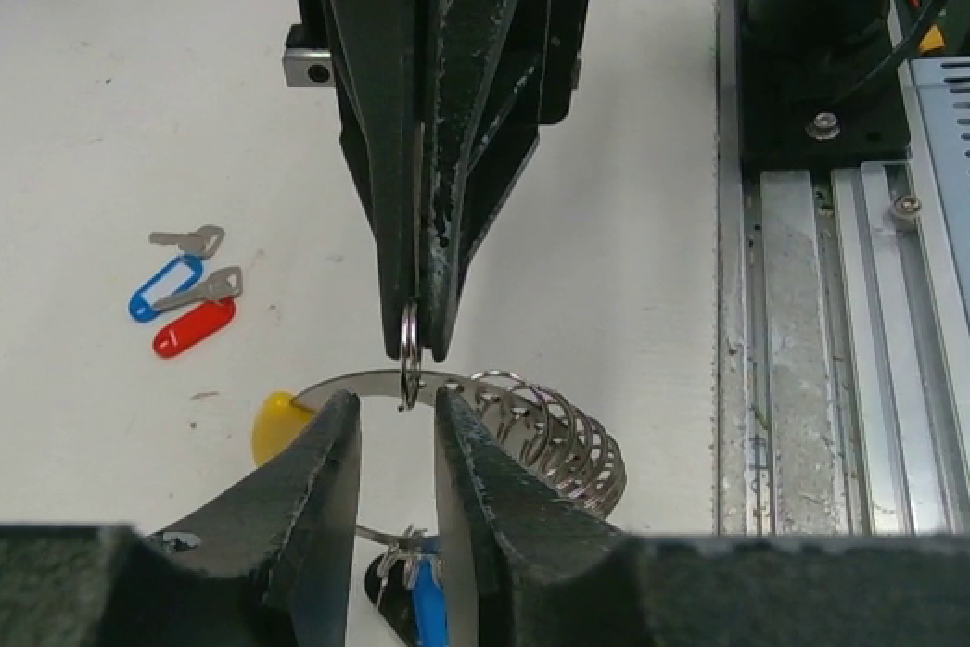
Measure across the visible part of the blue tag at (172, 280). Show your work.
Actual size ≈ 4.9 cm
Opposite edges: (131, 317), (198, 258)
Apparent size = √((198 - 131)² + (317 - 258)²) = 89 px
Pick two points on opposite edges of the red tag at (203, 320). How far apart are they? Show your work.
Actual size ≈ 4.9 cm
Opposite edges: (154, 351), (233, 302)
Apparent size = √((233 - 154)² + (351 - 302)²) = 93 px
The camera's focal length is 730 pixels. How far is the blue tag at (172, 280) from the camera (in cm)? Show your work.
Depth = focal length × actual size / apparent size = 730 × 4.9 / 89 = 40.2 cm
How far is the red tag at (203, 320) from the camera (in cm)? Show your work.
Depth = focal length × actual size / apparent size = 730 × 4.9 / 93 = 38.5 cm
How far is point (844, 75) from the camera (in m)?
0.355
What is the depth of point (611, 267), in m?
0.337
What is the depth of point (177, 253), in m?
0.427
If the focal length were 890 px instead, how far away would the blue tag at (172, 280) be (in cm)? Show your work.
Depth = focal length × actual size / apparent size = 890 × 4.9 / 89 = 49.0 cm
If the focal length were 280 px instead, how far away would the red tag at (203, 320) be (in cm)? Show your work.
Depth = focal length × actual size / apparent size = 280 × 4.9 / 93 = 14.8 cm
